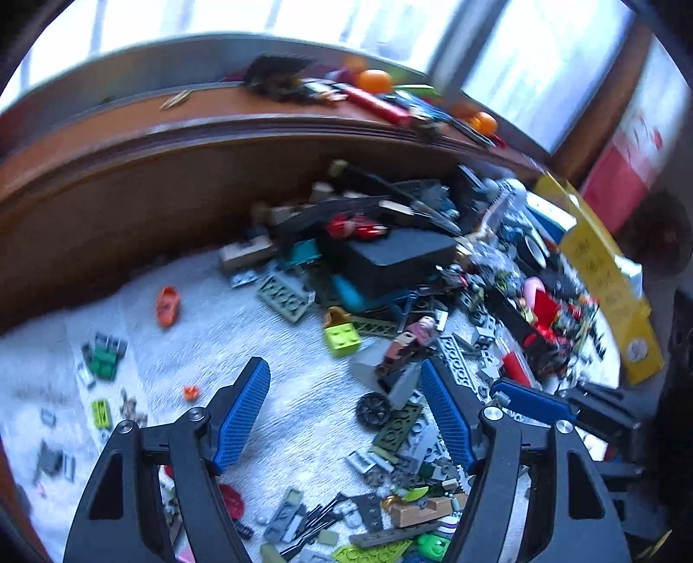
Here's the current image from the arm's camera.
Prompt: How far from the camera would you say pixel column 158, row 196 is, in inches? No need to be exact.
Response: Roughly 5 in.

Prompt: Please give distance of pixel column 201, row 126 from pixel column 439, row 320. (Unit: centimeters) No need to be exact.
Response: It's about 20 cm.

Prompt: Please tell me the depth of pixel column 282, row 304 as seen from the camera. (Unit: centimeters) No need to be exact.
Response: Roughly 16 cm from the viewpoint.

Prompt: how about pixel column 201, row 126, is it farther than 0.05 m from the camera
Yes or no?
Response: Yes

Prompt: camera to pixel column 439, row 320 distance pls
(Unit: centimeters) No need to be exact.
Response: I'd estimate 18 cm.

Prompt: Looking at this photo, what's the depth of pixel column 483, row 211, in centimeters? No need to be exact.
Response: It's 23 cm away.

